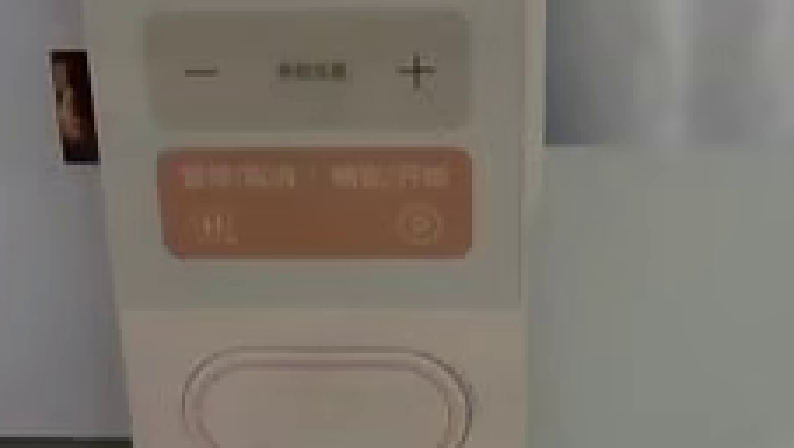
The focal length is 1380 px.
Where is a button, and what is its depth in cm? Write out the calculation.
Position in the image: (274, 411)
Endpoints: (187, 411), (466, 411)
Span in pixels = 466 - 187 = 279 px
Actual span ≈ 5.6 cm
Depth = focal length · actual span / span in pixels = 1380 · 5.6 / 279 = 27.7 cm
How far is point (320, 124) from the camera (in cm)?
25.2
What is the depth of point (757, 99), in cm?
58.3
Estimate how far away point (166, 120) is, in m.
0.253
